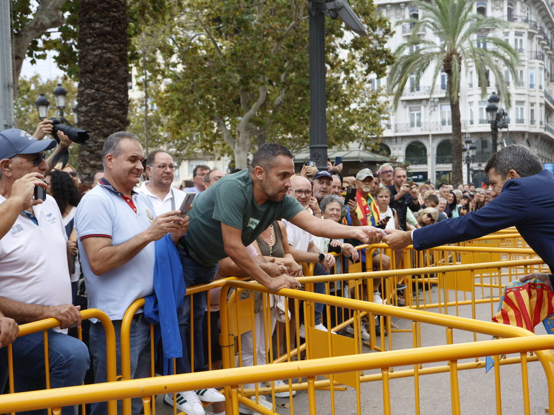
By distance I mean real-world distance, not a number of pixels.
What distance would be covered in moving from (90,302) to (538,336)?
8.93 ft

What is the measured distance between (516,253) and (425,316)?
388cm

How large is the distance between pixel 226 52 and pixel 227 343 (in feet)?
57.8

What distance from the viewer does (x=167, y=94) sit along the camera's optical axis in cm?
2359

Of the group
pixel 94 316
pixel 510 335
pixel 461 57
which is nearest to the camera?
pixel 510 335

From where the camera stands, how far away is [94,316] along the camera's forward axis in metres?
3.39

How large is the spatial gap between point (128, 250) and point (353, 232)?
187cm

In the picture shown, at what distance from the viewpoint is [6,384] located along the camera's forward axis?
3618 mm

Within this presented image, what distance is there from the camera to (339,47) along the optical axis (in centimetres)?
2071

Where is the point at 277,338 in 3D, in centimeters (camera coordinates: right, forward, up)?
(0, 477, -107)

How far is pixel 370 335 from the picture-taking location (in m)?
5.19

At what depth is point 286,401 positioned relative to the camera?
5.02 m

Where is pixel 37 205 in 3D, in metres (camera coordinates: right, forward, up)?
(-1.36, 3.32, 0.01)

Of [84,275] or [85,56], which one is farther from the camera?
[85,56]

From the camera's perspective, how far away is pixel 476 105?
56.7 meters

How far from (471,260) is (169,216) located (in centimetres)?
481

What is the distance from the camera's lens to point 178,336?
3792 millimetres

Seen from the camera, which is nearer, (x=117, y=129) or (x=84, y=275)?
(x=84, y=275)

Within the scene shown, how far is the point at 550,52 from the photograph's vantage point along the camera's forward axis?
67.1 metres

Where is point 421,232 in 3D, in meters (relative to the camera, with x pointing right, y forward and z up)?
(1.08, 4.39, -0.19)

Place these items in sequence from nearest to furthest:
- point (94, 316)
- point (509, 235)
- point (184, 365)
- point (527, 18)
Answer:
point (94, 316), point (184, 365), point (509, 235), point (527, 18)

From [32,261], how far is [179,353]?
1081mm
